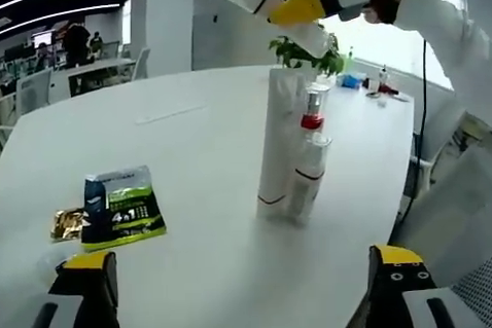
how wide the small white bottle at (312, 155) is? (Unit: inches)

1.3 inches or so.

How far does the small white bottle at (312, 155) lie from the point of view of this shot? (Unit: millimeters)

Around 216 millimeters.

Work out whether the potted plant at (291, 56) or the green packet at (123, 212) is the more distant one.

the potted plant

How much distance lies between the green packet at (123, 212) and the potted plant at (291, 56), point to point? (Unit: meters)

Close to 1.025 meters.

